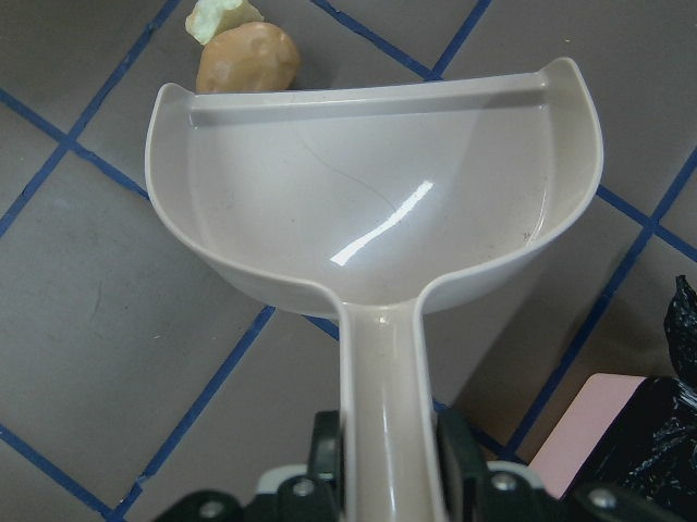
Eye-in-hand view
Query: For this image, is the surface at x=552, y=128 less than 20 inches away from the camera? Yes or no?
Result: Yes
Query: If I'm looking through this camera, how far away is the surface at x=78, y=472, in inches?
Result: Around 17 inches
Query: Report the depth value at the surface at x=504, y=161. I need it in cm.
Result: Around 21 centimetres
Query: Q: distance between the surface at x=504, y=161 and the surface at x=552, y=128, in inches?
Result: Around 1 inch
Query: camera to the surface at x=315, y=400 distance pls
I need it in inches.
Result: Around 17 inches
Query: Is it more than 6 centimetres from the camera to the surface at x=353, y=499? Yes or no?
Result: Yes
